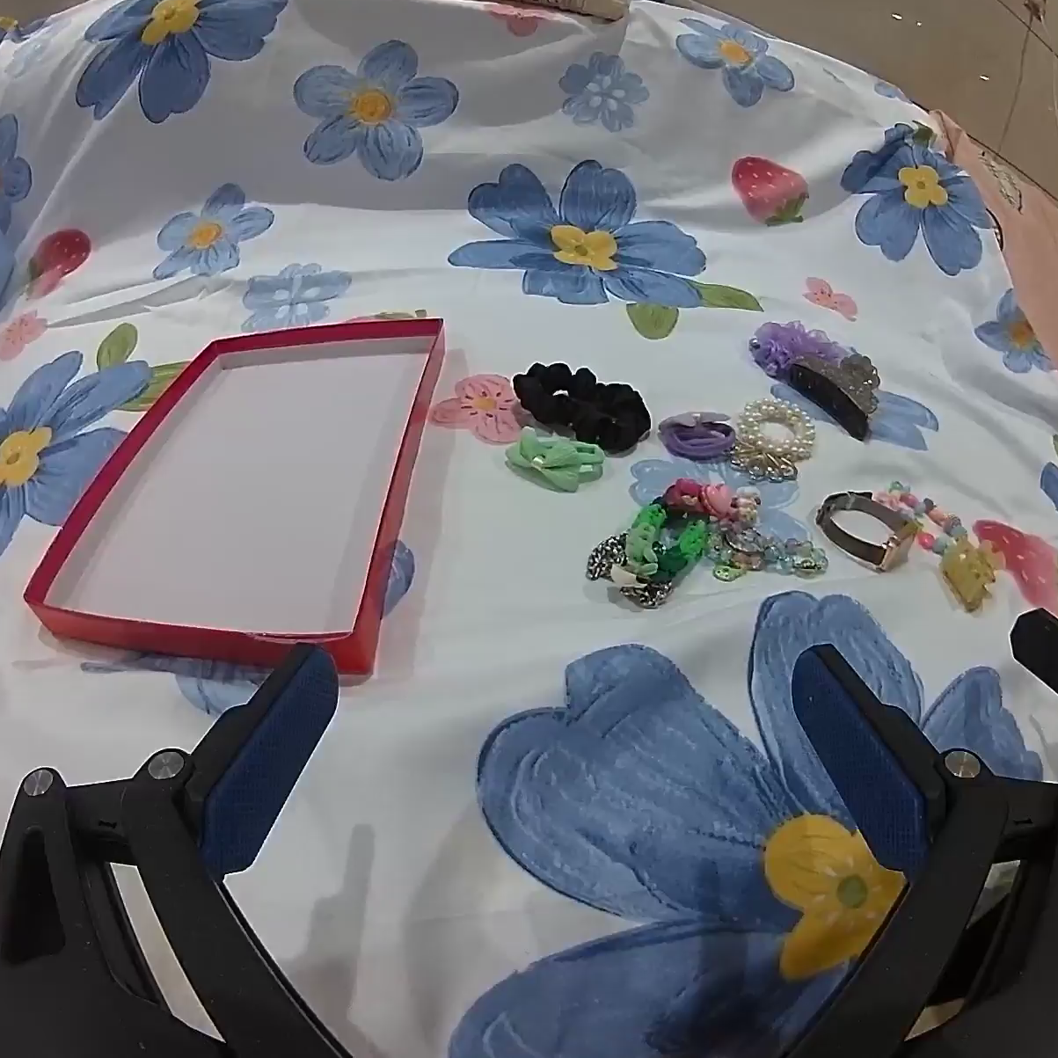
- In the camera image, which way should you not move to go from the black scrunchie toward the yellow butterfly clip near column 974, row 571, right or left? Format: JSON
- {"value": "left"}
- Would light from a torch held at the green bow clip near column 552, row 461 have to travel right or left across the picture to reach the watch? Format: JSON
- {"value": "right"}
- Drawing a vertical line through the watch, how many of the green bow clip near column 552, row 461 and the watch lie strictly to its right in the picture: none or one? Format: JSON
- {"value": "none"}
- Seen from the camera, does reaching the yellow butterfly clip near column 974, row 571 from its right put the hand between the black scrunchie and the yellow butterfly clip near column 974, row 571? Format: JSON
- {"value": "no"}
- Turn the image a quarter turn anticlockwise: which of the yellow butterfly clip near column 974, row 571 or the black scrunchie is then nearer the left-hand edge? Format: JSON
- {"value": "the black scrunchie"}
